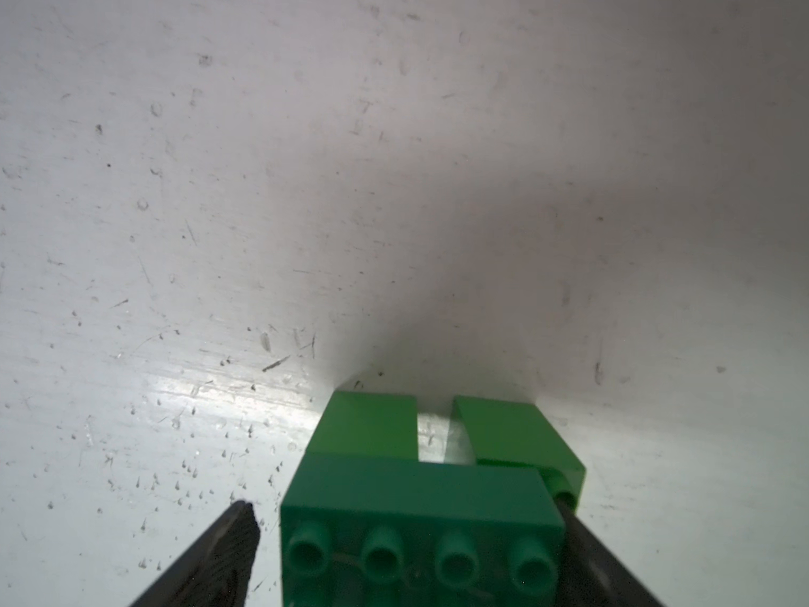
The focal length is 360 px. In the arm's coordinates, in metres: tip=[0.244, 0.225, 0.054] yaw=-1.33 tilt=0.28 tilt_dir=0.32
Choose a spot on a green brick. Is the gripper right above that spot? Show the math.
Green brick: pixel (416, 546)
Where the gripper would land: (400, 519)
Error right in the image ~ 0.004 m
Error up in the image ~ 0.009 m, ignoring height (the point only appears below the landing spot because of the viewpoint)
Image right, in the arm's axes = (cos(yaw), sin(yaw)) = (cos(-1.33), sin(-1.33)) = (0.238, -0.971)
Image up, in the arm's axes = (-sin(yaw), cos(yaw)) = (0.971, 0.238)
Move = error right * image right + error up * image up = 0.004 * (0.238, -0.971) + 0.009 * (0.971, 0.238) = (0.010, -0.002) m
Goal = tip + move = (0.244, 0.225) + (0.010, -0.002) = (0.254, 0.223) m
Distance to move = sqrt(0.010**2 + (-0.002)**2) = 0.010 m
Lined up (within 0.02 m)? 0.010 < 0.02, so yes
